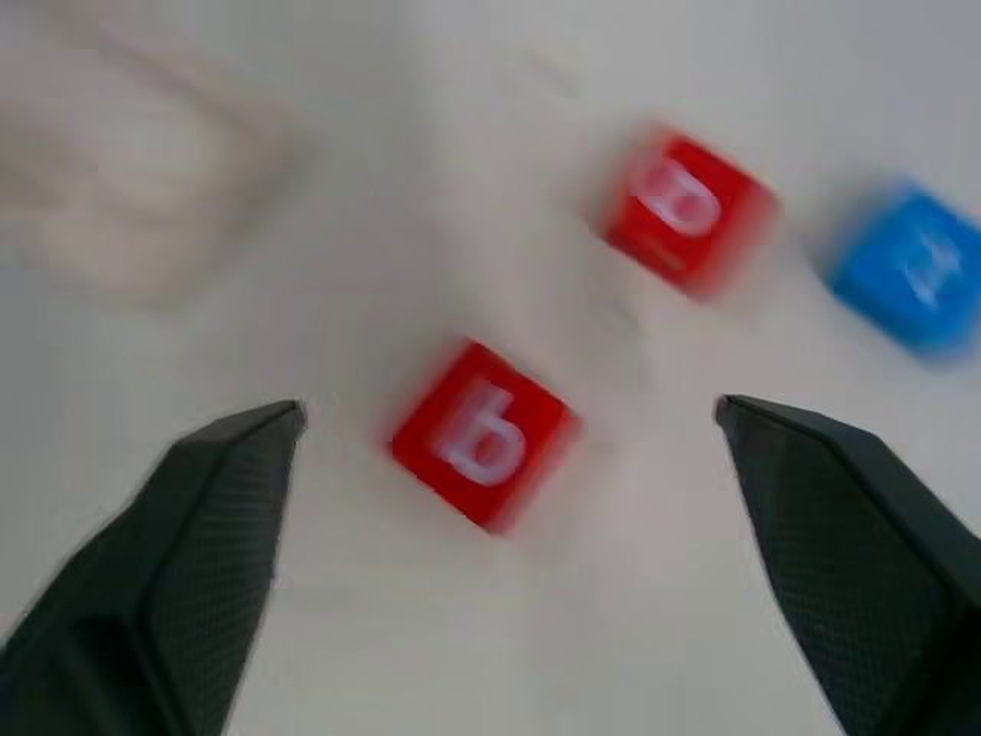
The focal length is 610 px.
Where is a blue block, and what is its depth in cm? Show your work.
Pixel: (908, 275)
Endpoints: (885, 329), (961, 217)
Span in pixels = sqrt((961 - 885)^2 + (329 - 217)^2) = 135 px
Physical span: about 3.2 cm
Depth = focal length * physical span / span in pixels = 610 * 3.2 / 135 = 14.5 cm
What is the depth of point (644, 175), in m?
0.15
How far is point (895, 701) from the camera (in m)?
0.06
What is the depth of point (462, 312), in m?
0.15
